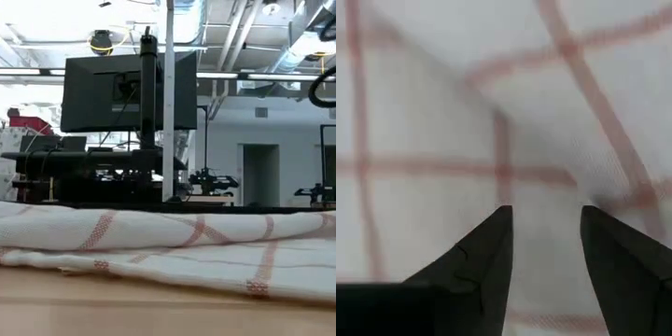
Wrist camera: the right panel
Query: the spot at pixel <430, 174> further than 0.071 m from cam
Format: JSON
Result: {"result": true}
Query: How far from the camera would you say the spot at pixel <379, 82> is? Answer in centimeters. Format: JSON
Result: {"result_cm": 14.1}
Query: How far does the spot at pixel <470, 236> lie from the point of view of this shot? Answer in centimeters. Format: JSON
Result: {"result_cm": 7.9}
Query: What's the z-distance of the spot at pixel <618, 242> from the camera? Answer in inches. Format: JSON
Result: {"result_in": 2.9}
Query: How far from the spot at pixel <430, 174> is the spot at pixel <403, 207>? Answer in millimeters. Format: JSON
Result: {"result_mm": 22}
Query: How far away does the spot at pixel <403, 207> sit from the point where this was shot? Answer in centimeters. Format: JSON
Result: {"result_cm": 14.3}
